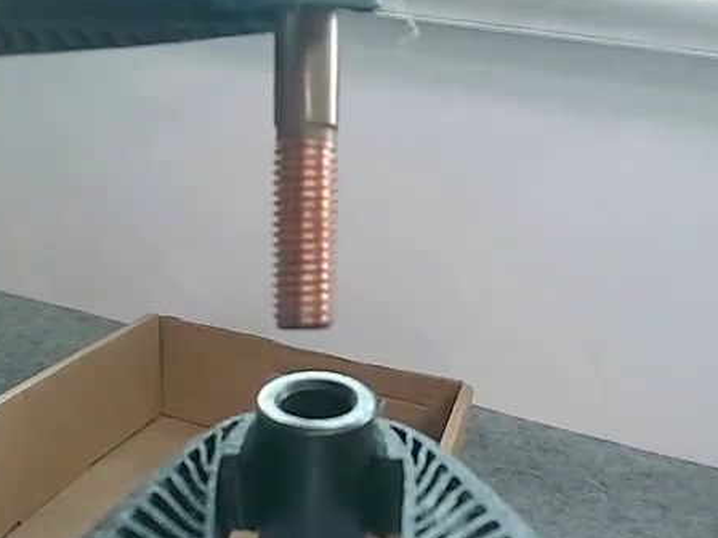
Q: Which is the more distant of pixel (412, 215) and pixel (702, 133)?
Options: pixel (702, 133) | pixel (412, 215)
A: pixel (412, 215)
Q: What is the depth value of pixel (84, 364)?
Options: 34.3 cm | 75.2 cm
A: 34.3 cm
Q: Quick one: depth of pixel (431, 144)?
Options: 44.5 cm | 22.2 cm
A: 44.5 cm
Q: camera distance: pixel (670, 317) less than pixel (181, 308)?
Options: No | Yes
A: Yes
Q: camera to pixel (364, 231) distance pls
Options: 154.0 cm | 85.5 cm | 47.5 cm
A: 47.5 cm
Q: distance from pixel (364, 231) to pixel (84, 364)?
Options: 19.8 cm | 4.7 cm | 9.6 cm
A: 19.8 cm
